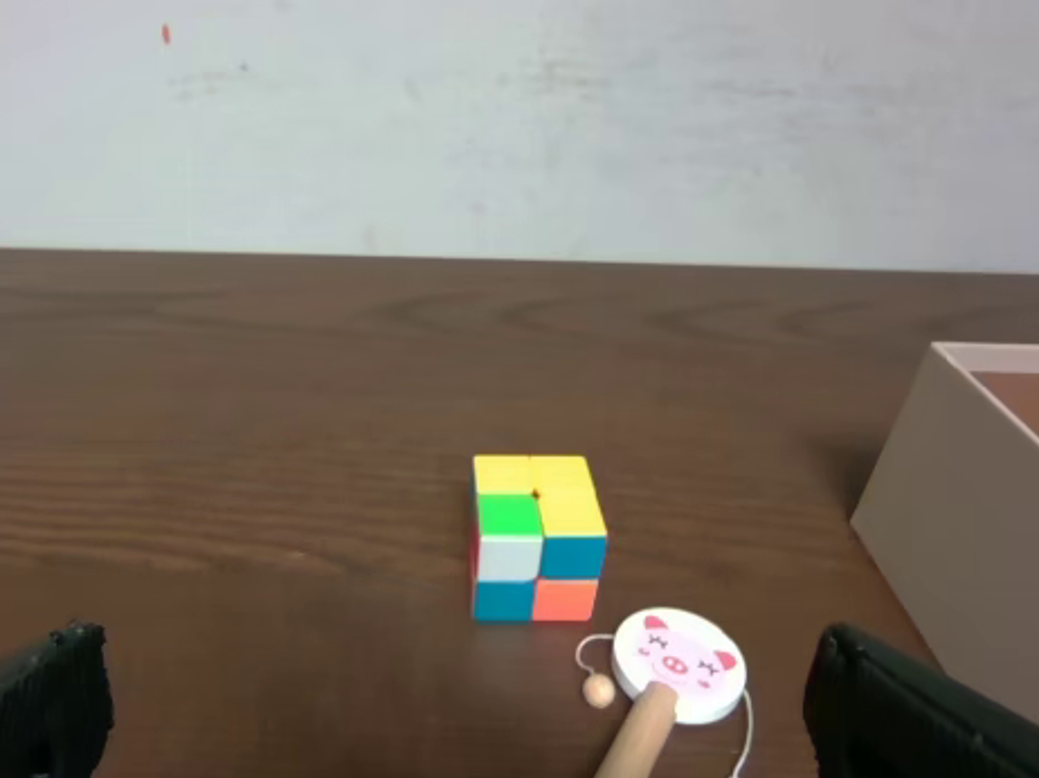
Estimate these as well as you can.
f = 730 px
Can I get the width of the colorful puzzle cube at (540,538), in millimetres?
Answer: Approx. 50 millimetres.
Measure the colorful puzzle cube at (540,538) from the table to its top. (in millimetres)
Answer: Approx. 51 millimetres.
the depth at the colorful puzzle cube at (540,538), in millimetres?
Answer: Approx. 279 millimetres.
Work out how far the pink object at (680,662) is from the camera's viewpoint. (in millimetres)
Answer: Approx. 278 millimetres.
